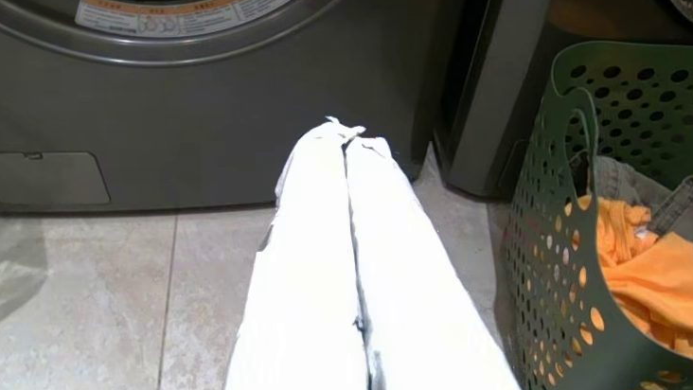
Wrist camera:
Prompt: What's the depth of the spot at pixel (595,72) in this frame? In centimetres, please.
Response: 73.9 cm

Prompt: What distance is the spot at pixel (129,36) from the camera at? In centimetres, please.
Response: 66.6 cm

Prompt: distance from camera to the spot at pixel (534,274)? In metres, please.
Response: 0.710 m

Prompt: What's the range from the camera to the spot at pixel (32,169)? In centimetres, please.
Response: 77.3 cm

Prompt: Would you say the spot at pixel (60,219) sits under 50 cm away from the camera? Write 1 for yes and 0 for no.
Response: 0

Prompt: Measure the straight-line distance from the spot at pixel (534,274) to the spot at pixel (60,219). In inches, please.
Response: 25.5 in

